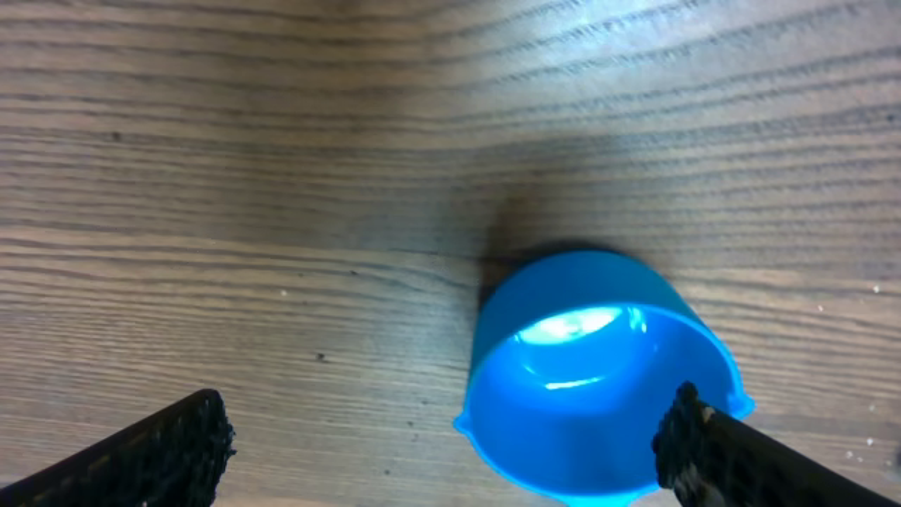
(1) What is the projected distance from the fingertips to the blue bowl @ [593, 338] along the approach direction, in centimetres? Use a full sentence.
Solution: Only counting the approach direction, the blue bowl @ [593, 338] is forward of the fingertip plane by 8.4 centimetres.
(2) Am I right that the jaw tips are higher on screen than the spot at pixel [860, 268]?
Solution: No.
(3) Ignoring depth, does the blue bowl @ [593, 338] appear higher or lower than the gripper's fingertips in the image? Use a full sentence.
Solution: In the image, the blue bowl @ [593, 338] appears higher than the gripper's fingertips.
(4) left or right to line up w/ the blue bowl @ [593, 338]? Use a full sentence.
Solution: From the hand's current position, the blue bowl @ [593, 338] is to the right.
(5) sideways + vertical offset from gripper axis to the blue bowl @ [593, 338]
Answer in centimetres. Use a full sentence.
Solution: To center the blue bowl @ [593, 338] on the tool axis, the gripper moves 5.9 centimetres right and 4.2 centimetres down.
